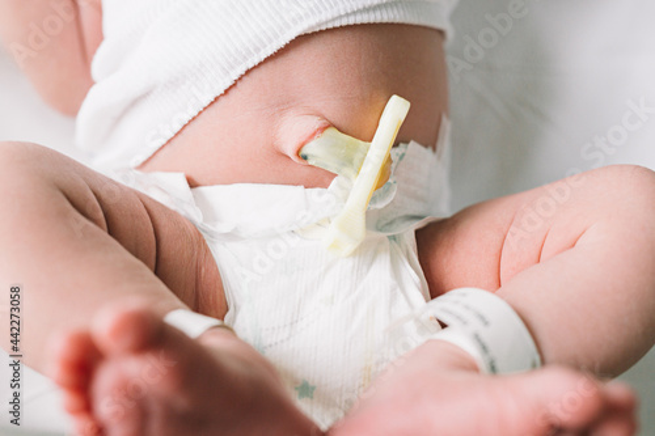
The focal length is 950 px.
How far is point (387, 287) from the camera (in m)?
0.348
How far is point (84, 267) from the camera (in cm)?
27.9
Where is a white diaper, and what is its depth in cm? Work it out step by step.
Position in the image: (312, 280)
Edge pixels: (121, 176), (438, 327)
Size in the image = √((438 - 121)² + (327 - 176)²) = 351 px
Actual size ≈ 13.0 cm
Depth = focal length · actual size / size in the image = 950 · 13.0 / 351 = 35.2 cm
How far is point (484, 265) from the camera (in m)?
0.369
